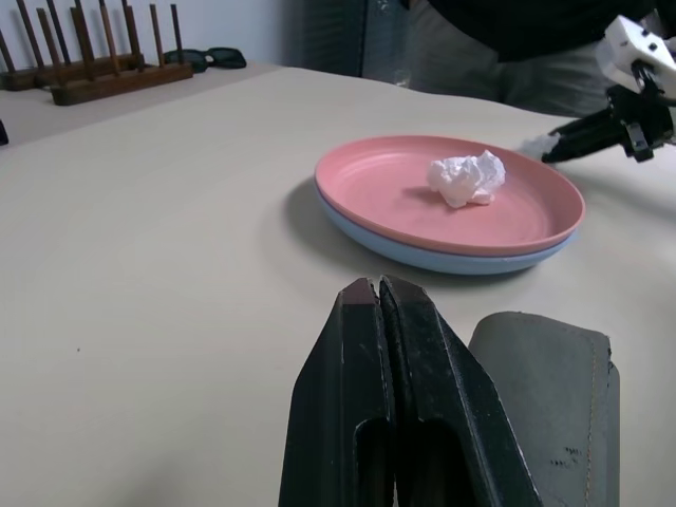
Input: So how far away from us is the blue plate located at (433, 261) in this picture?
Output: roughly 23.5 cm
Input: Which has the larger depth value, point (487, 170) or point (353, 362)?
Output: point (487, 170)
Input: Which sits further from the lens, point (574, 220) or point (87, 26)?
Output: point (87, 26)
